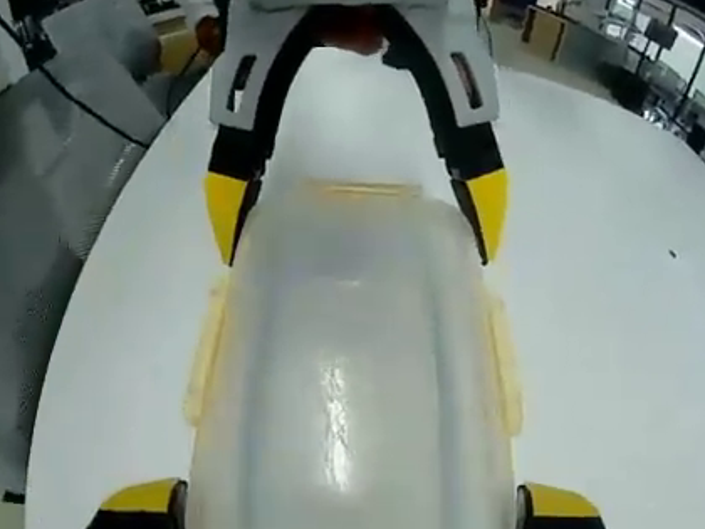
Prompt: Which of these two is further from the camera: the spot at [584, 89], the spot at [237, 116]?
Response: the spot at [584, 89]

Prompt: What distance separates the spot at [237, 116] from the spot at [54, 333] (cm)?
Response: 25 cm

Prompt: Give me the range from the camera to the spot at [390, 88]. Use cm.
Response: 45 cm

Prompt: What's the depth to the spot at [534, 378] (cm)?
Response: 19 cm

Prompt: The spot at [543, 298] — depth (cm)?
Response: 23 cm

Prompt: Give an estimate of the distance between the spot at [390, 88] and the spot at [543, 298]. Use cm.
Response: 35 cm

Prompt: Range to the spot at [532, 385] (cm)?
Response: 19 cm

Prompt: what depth is the spot at [54, 333] at
Use cm.
Response: 22 cm

